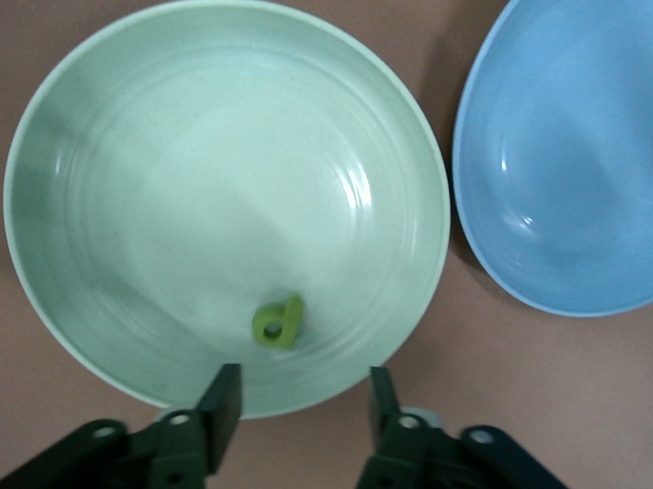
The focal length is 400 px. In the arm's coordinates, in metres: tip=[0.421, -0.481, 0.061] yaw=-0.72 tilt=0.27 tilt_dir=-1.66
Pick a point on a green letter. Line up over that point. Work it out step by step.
Green letter: at (278, 324)
Going straight down, the gripper lands at: (294, 332)
Gap right in the image ~ -0.008 m
Gap up in the image ~ 0.003 m
Image right, in the arm's axes = (cos(yaw), sin(yaw)) = (cos(-0.72), sin(-0.72)) = (0.752, -0.659)
Image up, in the arm's axes = (-sin(yaw), cos(yaw)) = (0.659, 0.752)
Move = gap right * image right + gap up * image up = -0.008 * (0.752, -0.659) + 0.003 * (0.659, 0.752) = (-0.004, 0.008) m
Target = tip + move = (0.421, -0.481) + (-0.004, 0.008) = (0.417, -0.473) m
Distance to move = sqrt((-0.004)**2 + 0.008**2) = 0.009 m
Lined up before moving (within 0.02 m)? 0.009 < 0.02, so yes
